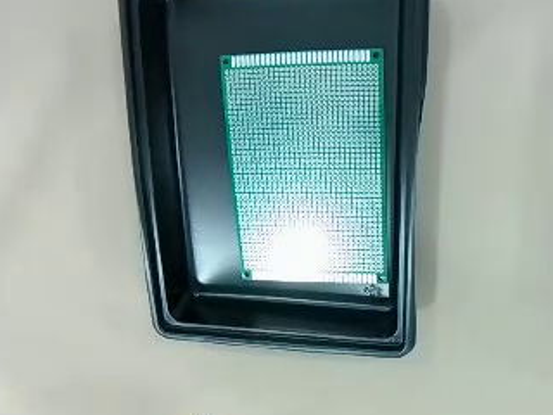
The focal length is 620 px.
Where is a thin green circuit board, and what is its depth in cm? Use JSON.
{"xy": [303, 109], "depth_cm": 29.1}
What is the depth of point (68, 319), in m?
0.364
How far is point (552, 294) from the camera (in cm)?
31.5
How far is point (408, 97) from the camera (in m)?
0.258
